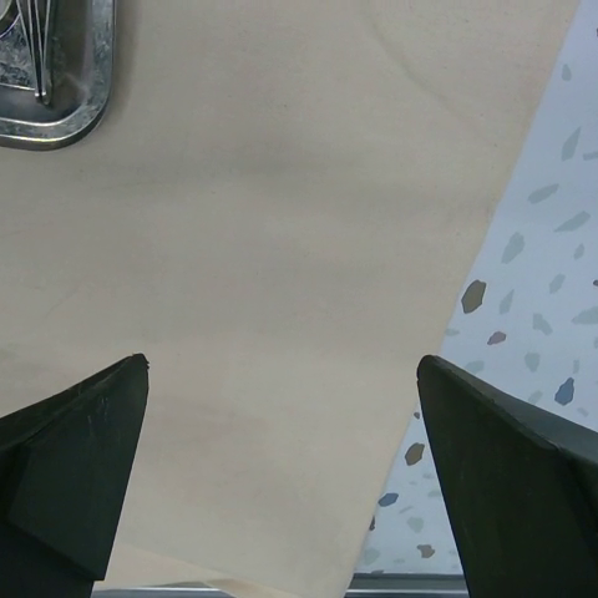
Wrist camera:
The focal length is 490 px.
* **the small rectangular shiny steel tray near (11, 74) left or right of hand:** Left
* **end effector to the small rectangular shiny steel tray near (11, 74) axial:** 11.7cm
